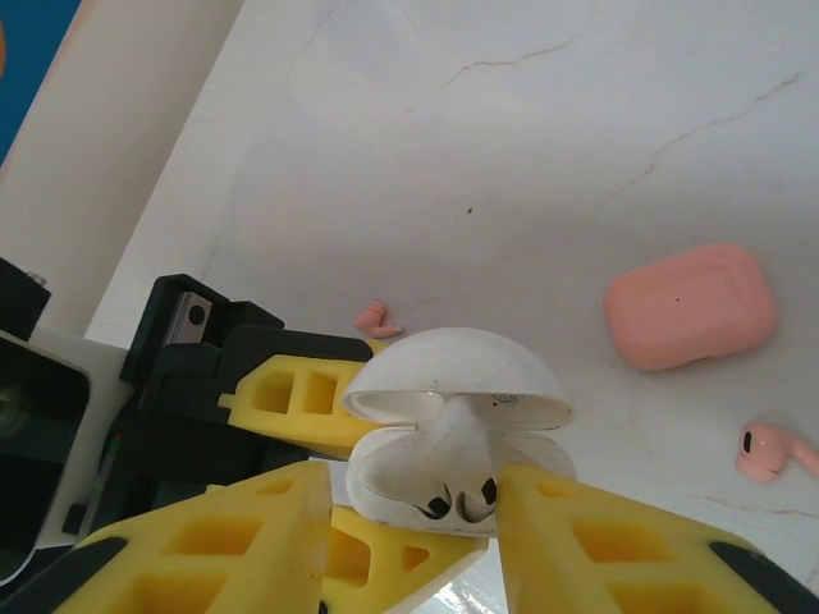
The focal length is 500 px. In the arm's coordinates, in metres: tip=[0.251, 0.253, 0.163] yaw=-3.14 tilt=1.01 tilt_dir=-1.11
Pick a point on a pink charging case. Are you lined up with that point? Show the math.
Pink charging case: at (691, 305)
Going straight down, the gripper lands at: (430, 487)
Error right in the image ≈ 0.042 m
Error up in the image ≈ 0.072 m
Image right, in the arm's axes = (cos(yaw), sin(yaw)) = (cos(-3.14), sin(-3.14)) = (-1.000, -0.002)
Image up, in the arm's axes = (-sin(yaw), cos(yaw)) = (0.002, -1.000)
Move = error right · image right + error up · image up = 0.042 · (-1.000, -0.002) + 0.072 · (0.002, -1.000) = (-0.042, -0.072) m
Target = tip + move = (0.251, 0.253) + (-0.042, -0.072) = (0.209, 0.181) m
Length of the move = √((-0.042)² + (-0.072)²) = 0.083 m
Lined up (within 0.02 m)? 0.083 ≥ 0.02, so no
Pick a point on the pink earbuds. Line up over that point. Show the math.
Pink earbuds: at (768, 450)
Going straight down, the gripper lands at: (430, 487)
Error right in the image ≈ 0.055 m
Error up in the image ≈ 0.017 m
Image right, in the arm's axes = (cos(yaw), sin(yaw)) = (cos(-3.14), sin(-3.14)) = (-1.000, -0.002)
Image up, in the arm's axes = (-sin(yaw), cos(yaw)) = (0.002, -1.000)
Move = error right · image right + error up · image up = 0.055 · (-1.000, -0.002) + 0.017 · (0.002, -1.000) = (-0.055, -0.017) m
Target = tip + move = (0.251, 0.253) + (-0.055, -0.017) = (0.196, 0.236) m
Length of the move = √((-0.055)² + (-0.017)²) = 0.058 m
Lined up before moving (within 0.02 m)? 0.058 ≥ 0.02, so no
